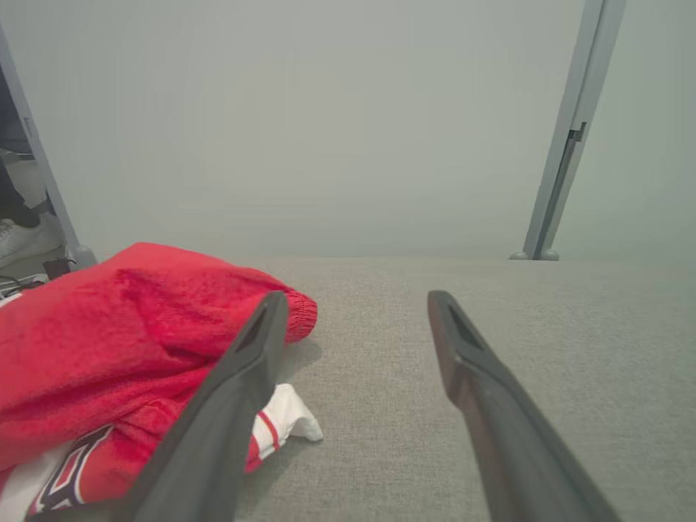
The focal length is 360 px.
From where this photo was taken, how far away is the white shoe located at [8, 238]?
Around 45.6 inches.
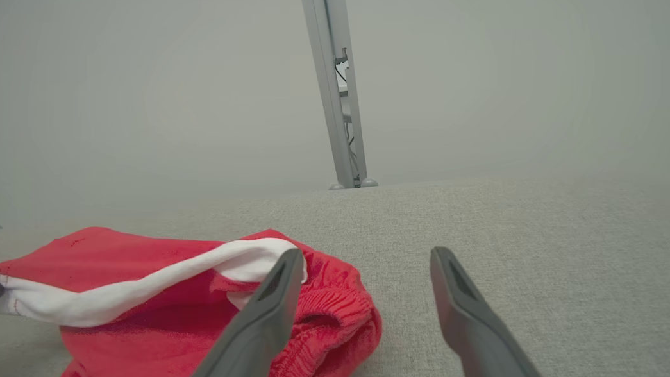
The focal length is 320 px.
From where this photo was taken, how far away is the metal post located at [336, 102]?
Around 25.8 inches.
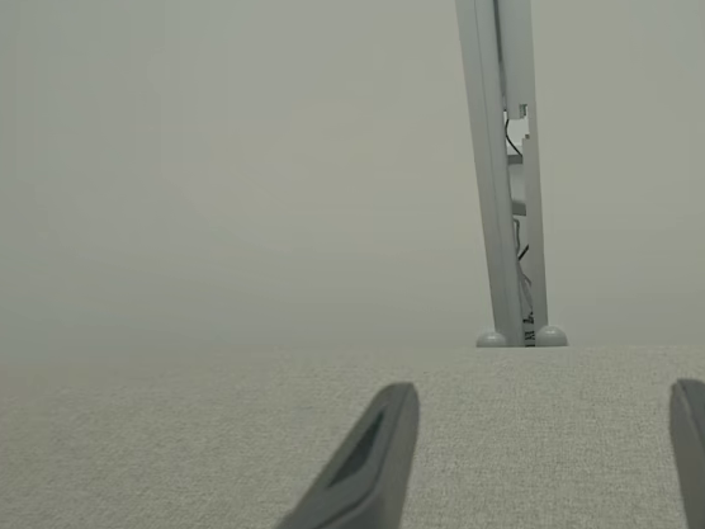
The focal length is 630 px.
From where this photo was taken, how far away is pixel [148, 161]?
Around 32.6 inches.
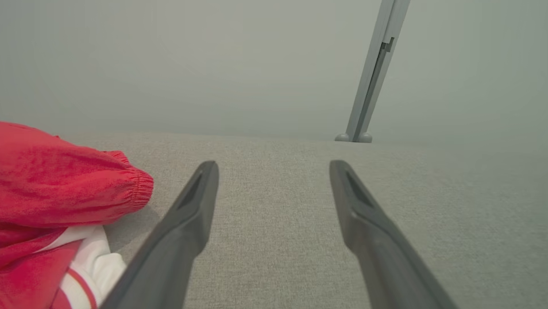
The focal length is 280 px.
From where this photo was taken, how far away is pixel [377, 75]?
Around 28.3 inches.
